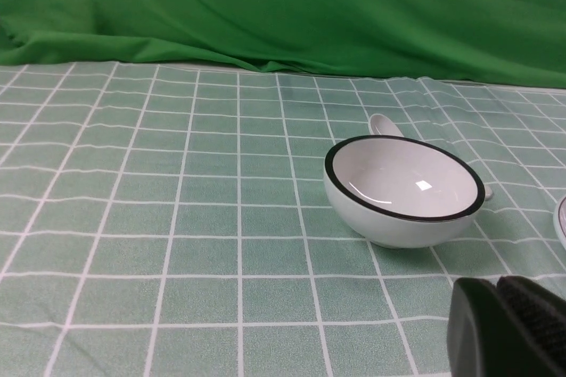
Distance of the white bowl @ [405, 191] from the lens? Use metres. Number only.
0.368
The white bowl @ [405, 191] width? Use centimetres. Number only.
11.0
